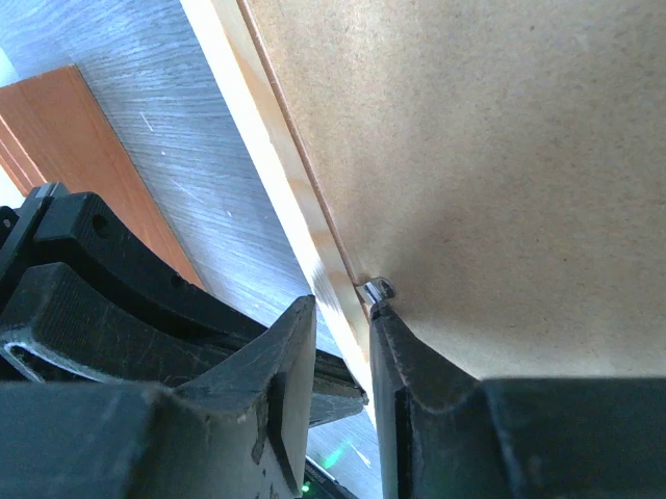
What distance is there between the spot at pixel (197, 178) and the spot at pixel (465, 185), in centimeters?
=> The 3D distance between the spot at pixel (197, 178) and the spot at pixel (465, 185) comes to 16.6 centimeters.
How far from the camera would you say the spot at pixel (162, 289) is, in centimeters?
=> The camera is separated from the spot at pixel (162, 289) by 14.4 centimeters.
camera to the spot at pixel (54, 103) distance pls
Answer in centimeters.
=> The distance between the lens and the spot at pixel (54, 103) is 26.2 centimeters.
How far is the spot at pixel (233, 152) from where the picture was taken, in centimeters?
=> Along the camera's viewing axis, the spot at pixel (233, 152) is 18.4 centimeters out.
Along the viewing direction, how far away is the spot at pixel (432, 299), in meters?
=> Looking through the camera, the spot at pixel (432, 299) is about 0.128 meters away.
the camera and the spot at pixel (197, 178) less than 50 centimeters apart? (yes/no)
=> Yes.
